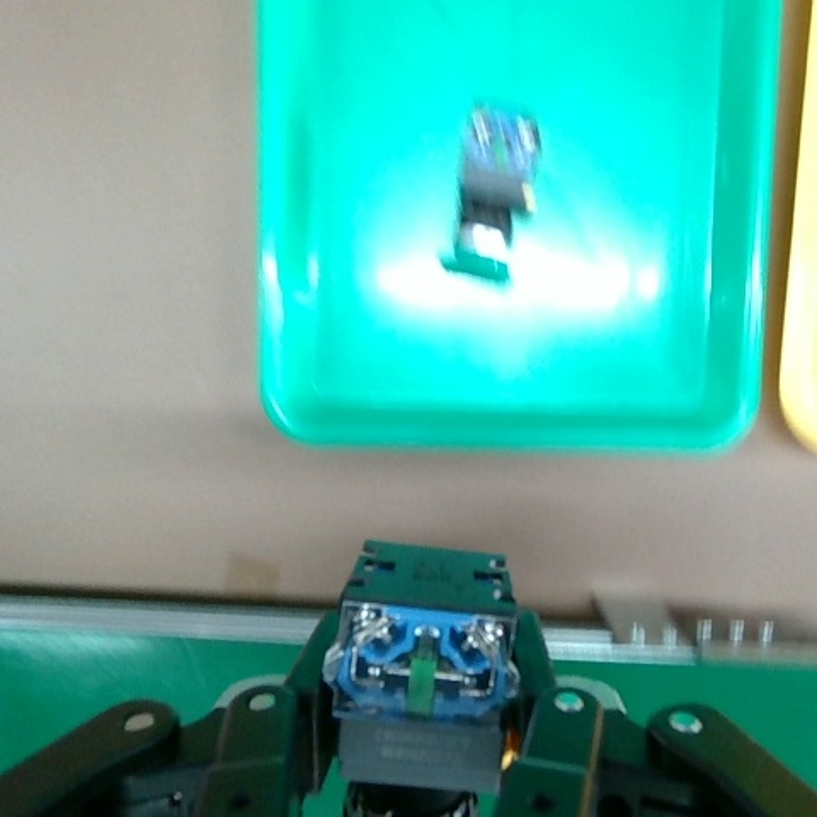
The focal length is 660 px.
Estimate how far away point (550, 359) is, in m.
0.352
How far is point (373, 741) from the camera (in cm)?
11.9
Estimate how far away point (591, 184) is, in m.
0.344
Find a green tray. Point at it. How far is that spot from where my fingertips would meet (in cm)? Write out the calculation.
Where the fingertips would meet: pixel (434, 651), depth ≈ 16.4 cm
Green tray: pixel (618, 339), depth ≈ 35.0 cm
Ahead = object depth - fingertip depth = 35.0 - 16.4 = 18.6 cm
Right of the fingertips ≈ 8.6 cm
Down from the fingertips ≈ -9.8 cm
Distance = sqrt(ahead^2 + right^2 + down^2) = sqrt(18.6^2 + 8.6^2 + (-9.8)^2) = 22.7 cm
